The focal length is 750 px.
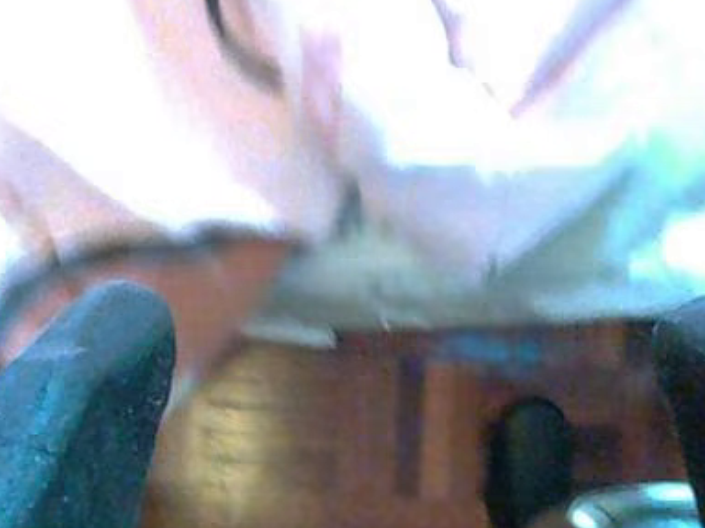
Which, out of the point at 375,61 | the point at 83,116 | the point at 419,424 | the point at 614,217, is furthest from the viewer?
the point at 419,424

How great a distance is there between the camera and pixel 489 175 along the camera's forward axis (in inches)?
6.70

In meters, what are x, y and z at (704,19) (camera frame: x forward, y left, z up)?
(0.186, -0.091, 0.063)

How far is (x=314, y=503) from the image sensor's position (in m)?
0.63

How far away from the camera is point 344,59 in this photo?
158 millimetres

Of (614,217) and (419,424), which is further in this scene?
(419,424)

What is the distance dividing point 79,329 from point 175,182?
0.11 meters

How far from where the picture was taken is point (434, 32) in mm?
152

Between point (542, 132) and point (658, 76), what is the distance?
2.9 cm

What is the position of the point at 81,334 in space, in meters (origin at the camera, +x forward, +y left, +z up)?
(0.080, 0.030, -0.008)

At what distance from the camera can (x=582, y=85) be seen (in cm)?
16.6

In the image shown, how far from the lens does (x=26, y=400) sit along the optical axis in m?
0.07

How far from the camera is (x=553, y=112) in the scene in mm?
168

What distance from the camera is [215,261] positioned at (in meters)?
0.20

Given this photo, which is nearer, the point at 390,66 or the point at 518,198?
the point at 390,66

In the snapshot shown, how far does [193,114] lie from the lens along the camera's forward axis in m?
0.18

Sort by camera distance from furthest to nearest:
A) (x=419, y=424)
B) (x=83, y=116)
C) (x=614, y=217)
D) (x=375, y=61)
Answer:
(x=419, y=424)
(x=614, y=217)
(x=83, y=116)
(x=375, y=61)

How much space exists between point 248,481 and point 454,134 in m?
0.53

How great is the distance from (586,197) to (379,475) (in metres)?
0.48

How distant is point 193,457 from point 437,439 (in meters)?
0.22

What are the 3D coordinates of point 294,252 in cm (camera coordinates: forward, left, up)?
(21.6, 1.7, 0.4)

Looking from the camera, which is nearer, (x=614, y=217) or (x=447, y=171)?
(x=447, y=171)

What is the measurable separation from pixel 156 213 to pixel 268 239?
0.099 feet
